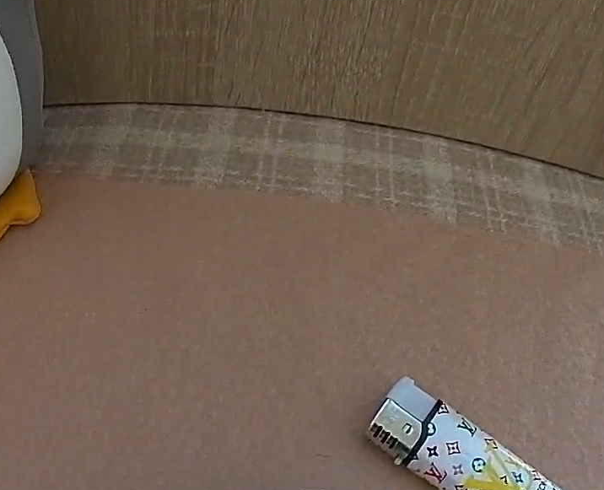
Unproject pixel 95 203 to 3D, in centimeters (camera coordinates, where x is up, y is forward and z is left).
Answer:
(2.0, 19.5, 8.1)

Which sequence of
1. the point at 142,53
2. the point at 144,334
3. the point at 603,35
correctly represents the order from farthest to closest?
1. the point at 142,53
2. the point at 603,35
3. the point at 144,334

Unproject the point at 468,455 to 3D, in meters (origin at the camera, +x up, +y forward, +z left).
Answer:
(-0.059, 0.132, -0.047)

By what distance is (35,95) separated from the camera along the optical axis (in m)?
0.176

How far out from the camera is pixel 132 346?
15.9 centimetres

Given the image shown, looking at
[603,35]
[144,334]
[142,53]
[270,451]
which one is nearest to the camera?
[270,451]

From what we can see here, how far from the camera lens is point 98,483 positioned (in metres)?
0.132

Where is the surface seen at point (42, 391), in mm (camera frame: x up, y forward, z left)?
(-41, 148, 85)

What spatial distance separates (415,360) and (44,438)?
122mm

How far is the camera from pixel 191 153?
0.214 metres

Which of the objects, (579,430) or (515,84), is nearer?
(579,430)

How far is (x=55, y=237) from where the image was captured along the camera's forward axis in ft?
0.605

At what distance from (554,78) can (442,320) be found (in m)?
0.122

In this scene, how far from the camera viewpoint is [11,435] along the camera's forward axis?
138 mm

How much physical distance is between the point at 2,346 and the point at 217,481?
90 millimetres

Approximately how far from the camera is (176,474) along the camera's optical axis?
13.5 cm

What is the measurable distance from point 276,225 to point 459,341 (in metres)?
0.078

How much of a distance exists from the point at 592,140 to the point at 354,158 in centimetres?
11.4

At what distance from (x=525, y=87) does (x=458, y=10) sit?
0.154 feet

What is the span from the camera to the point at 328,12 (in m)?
0.198

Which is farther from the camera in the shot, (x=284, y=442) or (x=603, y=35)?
(x=603, y=35)

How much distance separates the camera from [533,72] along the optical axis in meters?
0.202

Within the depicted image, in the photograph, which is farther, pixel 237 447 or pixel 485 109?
pixel 485 109
